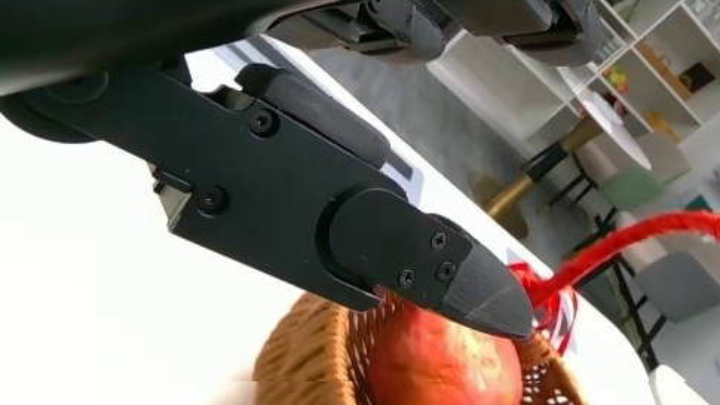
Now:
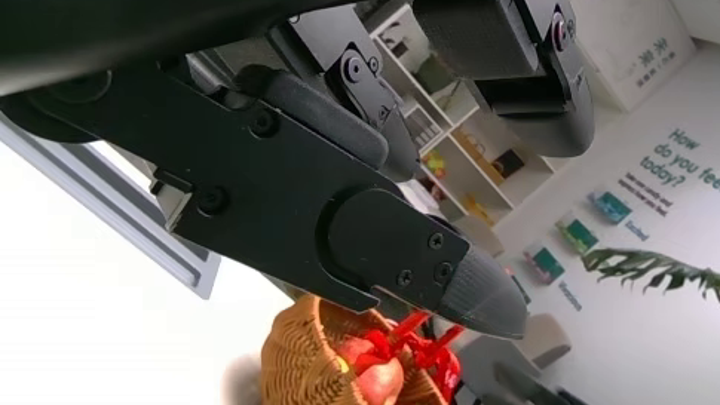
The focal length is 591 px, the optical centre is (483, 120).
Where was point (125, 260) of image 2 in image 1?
hidden
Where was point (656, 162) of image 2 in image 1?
out of view
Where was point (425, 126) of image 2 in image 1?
[607, 40]
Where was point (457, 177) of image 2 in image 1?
[641, 92]
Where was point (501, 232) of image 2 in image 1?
[687, 149]
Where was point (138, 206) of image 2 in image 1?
hidden
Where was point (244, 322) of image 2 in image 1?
hidden
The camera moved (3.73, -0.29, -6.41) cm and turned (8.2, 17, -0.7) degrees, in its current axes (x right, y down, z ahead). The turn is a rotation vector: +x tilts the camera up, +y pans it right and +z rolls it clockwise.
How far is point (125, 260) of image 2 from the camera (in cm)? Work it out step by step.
Match in image 1: hidden, so can't triangulate
Estimated depth ~ 46.6 cm
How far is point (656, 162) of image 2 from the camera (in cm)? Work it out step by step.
Match in image 1: out of view, so can't triangulate
Estimated depth ~ 367.6 cm
